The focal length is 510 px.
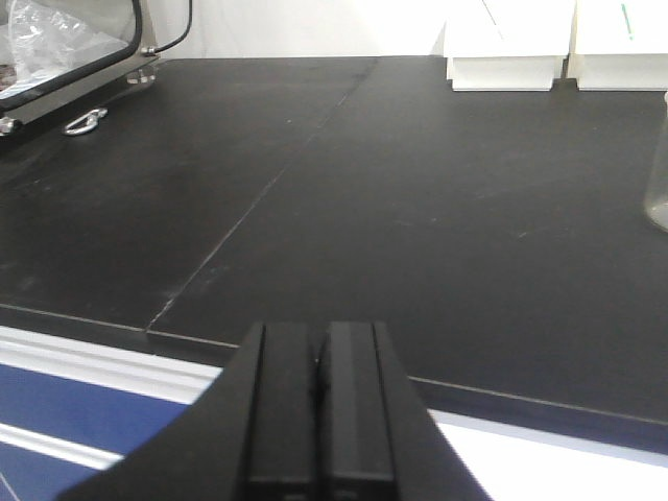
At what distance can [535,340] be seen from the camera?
318 mm

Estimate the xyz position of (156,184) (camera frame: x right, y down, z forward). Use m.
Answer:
(-0.184, -0.048, 0.573)

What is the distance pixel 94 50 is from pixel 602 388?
2.957ft

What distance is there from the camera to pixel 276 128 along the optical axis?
685 mm

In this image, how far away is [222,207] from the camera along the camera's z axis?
51.0 centimetres

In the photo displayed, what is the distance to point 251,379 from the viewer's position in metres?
0.091

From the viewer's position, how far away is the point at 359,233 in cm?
44.3

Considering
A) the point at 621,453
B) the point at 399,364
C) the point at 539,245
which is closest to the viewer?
the point at 399,364

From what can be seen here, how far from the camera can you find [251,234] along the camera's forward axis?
46.1 centimetres

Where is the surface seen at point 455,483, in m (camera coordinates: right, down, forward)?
(0.017, 0.033, 0.066)

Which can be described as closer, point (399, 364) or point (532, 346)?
point (399, 364)

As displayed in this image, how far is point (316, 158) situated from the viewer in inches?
23.11

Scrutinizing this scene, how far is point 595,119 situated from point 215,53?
0.728 metres

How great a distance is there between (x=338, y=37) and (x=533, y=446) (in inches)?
32.71

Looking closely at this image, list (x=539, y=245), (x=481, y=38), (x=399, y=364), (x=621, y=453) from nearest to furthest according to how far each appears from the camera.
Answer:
(x=399, y=364) → (x=621, y=453) → (x=539, y=245) → (x=481, y=38)

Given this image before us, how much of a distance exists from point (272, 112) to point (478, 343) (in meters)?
0.513

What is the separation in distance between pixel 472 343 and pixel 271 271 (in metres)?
0.163

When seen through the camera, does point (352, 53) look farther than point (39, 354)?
Yes

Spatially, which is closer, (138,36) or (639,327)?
(639,327)

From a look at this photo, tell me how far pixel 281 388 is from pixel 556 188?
44.5cm

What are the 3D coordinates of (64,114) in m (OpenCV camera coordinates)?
(-0.404, -0.177, 0.814)

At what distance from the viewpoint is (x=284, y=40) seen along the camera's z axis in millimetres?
994

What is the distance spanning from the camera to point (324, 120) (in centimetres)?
69.6
